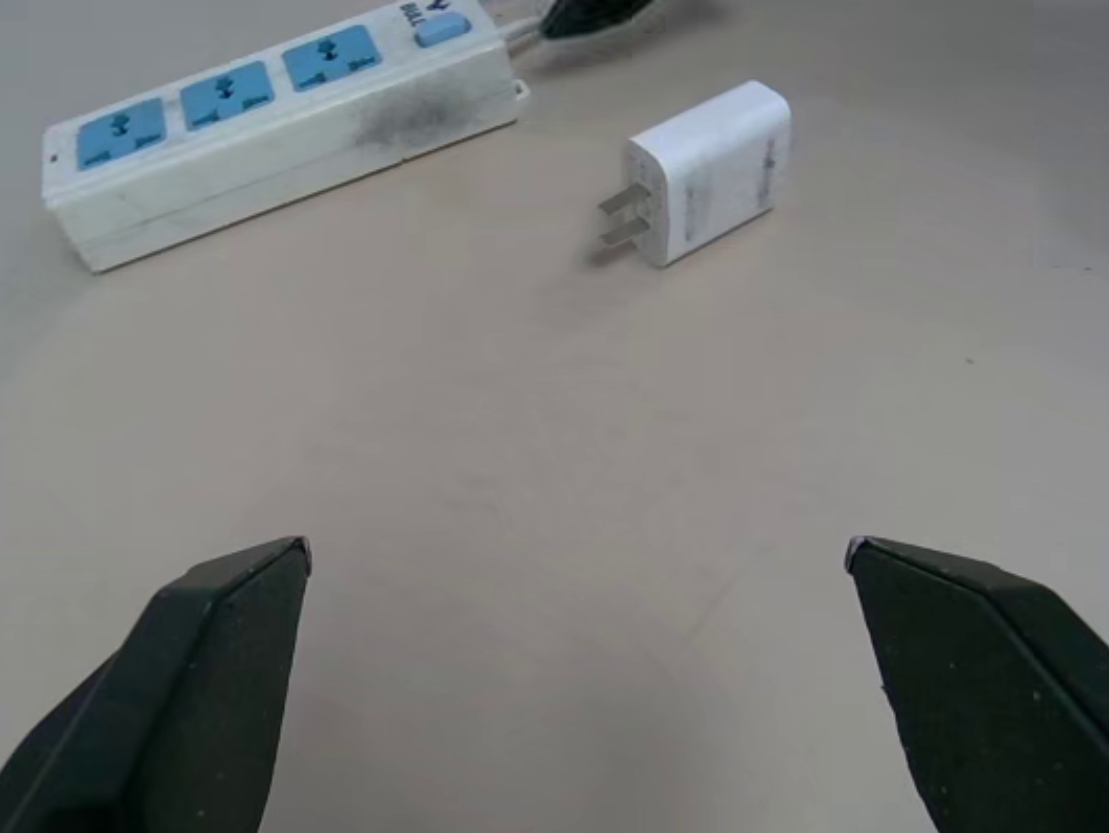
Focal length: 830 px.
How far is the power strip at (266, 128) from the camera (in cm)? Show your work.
Real size ≈ 15.4 cm
Endpoints: (48, 208), (505, 42)
Size in the image = √((505 − 48)² + (208 − 42)²) = 486 px
Depth = focal length × real size ÷ size in the image = 830 × 15.4 ÷ 486 = 26.3 cm
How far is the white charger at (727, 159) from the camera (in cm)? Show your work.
Real size ≈ 5.0 cm
Endpoints: (625, 215), (790, 126)
Size in the image = √((790 − 625)² + (215 − 126)²) = 187 px
Depth = focal length × real size ÷ size in the image = 830 × 5.0 ÷ 187 = 22.2 cm
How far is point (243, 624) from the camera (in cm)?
7.8
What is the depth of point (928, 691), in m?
0.086
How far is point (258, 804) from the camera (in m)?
0.082
